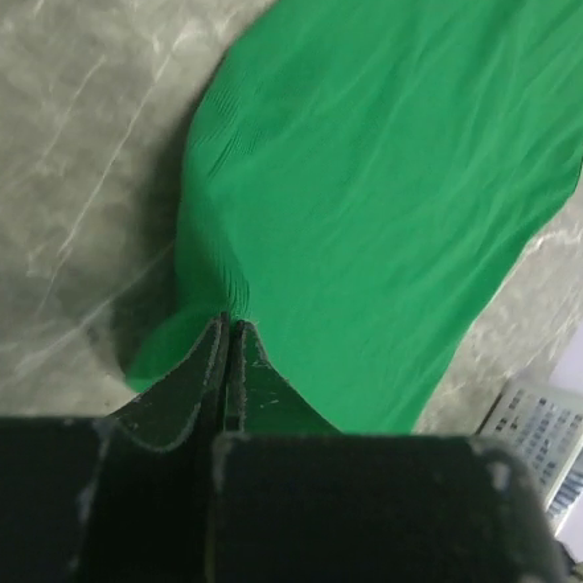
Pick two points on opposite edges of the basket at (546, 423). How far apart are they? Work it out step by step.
True span ≈ 10.7 cm
Edge pixels: (497, 401), (581, 452)
Span in the image = sqrt((581 - 497)^2 + (452 - 401)^2) = 98 px
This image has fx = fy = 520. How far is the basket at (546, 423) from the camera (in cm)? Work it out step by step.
Distance = focal length * true span / span in the image = 520 * 10.7 / 98 = 56.8 cm
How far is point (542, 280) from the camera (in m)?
0.603
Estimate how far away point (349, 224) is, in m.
0.295
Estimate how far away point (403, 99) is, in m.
0.288
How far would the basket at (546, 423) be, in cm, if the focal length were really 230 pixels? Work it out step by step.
Distance = focal length * true span / span in the image = 230 * 10.7 / 98 = 25.1 cm
